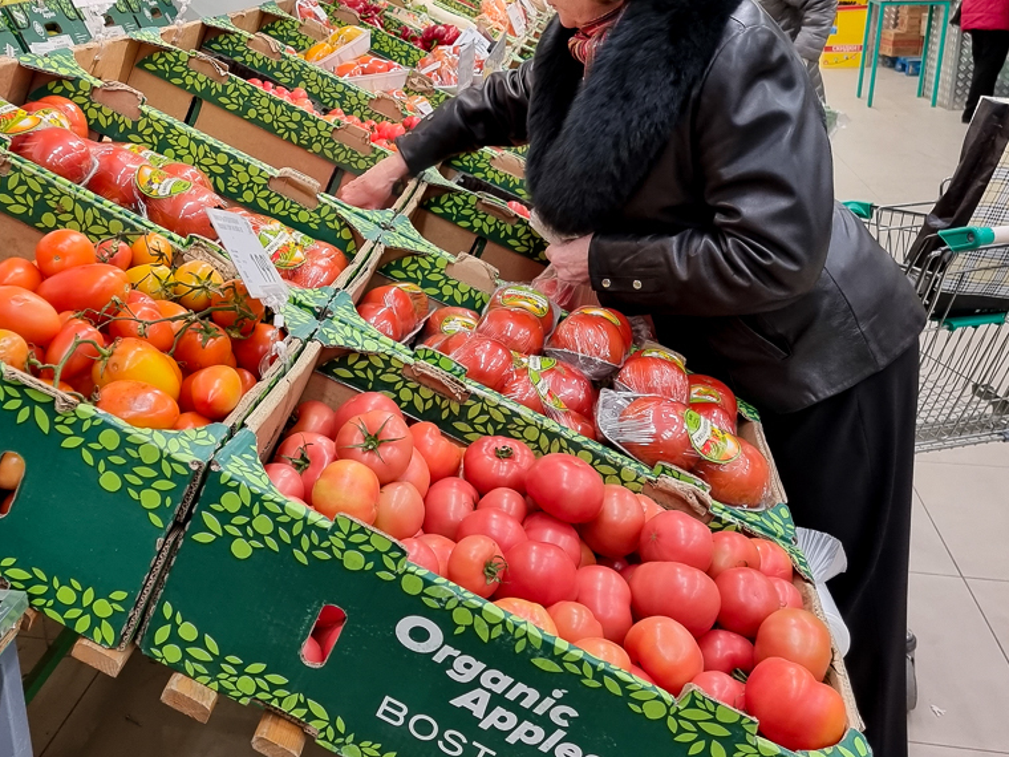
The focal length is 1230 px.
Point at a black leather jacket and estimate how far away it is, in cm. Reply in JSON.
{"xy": [700, 187], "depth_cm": 177.3}
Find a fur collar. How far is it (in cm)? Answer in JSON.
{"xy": [627, 89], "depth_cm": 171.2}
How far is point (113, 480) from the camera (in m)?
1.318
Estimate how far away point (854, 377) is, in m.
1.843
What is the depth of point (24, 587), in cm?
137.9
